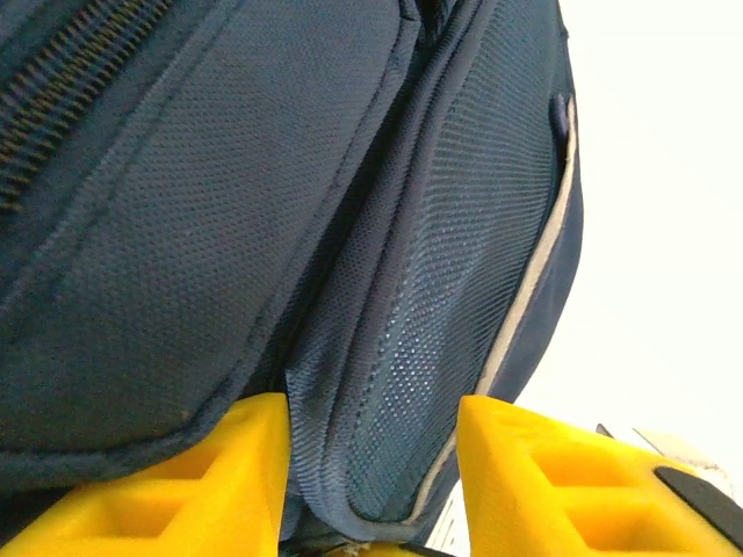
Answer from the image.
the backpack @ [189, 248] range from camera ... 61 millimeters.
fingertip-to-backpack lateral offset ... Left by 25 millimeters.
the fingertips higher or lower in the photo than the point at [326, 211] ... Lower.
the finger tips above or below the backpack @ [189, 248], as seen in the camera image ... Below.
